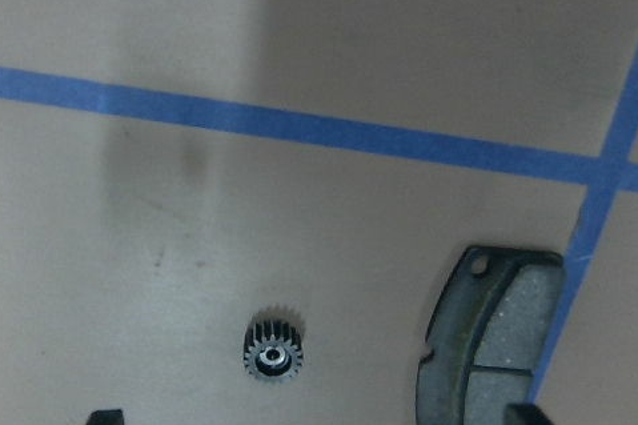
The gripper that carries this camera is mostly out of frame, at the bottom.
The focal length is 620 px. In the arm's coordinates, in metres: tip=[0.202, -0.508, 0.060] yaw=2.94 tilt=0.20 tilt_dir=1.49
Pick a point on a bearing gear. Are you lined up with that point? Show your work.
Bearing gear: at (272, 341)
Going straight down, the gripper lands at: (291, 298)
Gap right in the picture: about -0.008 m
Gap up in the picture: about -0.012 m
Picture right, in the arm's axes = (cos(yaw), sin(yaw)) = (cos(2.94), sin(2.94)) = (-0.980, 0.200)
Picture up, in the arm's axes = (-sin(yaw), cos(yaw)) = (-0.200, -0.980)
Move = gap right * picture right + gap up * picture up = -0.008 * (-0.980, 0.200) + (-0.012) * (-0.200, -0.980) = (0.010, 0.010) m
New position = tip + move = (0.202, -0.508) + (0.010, 0.010) = (0.212, -0.498) m
Distance to move = sqrt(0.010^2 + 0.010^2) = 0.014 m
Lined up (within 0.02 m)? 0.014 < 0.02, so yes
